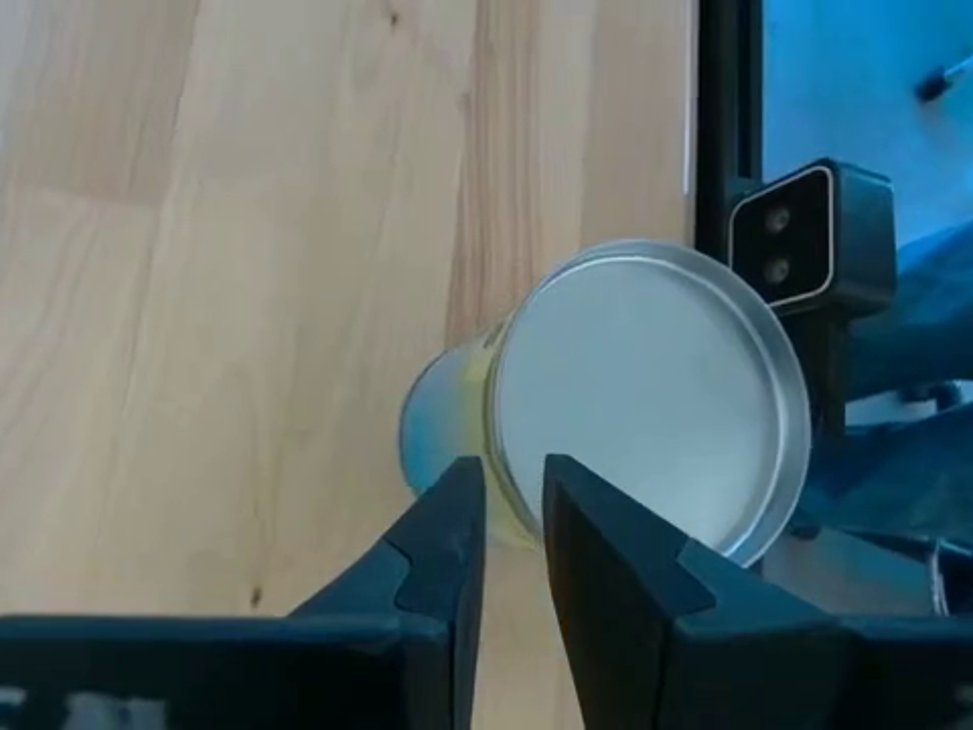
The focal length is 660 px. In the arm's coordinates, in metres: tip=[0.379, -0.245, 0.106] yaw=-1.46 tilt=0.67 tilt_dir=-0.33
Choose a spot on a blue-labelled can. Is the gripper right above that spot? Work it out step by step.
Blue-labelled can: pixel (643, 396)
Spot straight below the gripper: (485, 490)
Error right in the image ≈ 0.032 m
Error up in the image ≈ 0.020 m
Image right, in the arm's axes = (cos(yaw), sin(yaw)) = (cos(-1.46), sin(-1.46)) = (0.111, -0.994)
Image up, in the arm's axes = (-sin(yaw), cos(yaw)) = (0.994, 0.111)
Move = error right * image right + error up * image up = 0.032 * (0.111, -0.994) + 0.020 * (0.994, 0.111) = (0.023, -0.030) m
Target = tip + move = (0.379, -0.245) + (0.023, -0.030) = (0.402, -0.275) m
Length of the move = sqrt(0.023^2 + (-0.030)^2) = 0.038 m
Lined up (within 0.02 m)? 0.038 >= 0.02, so no
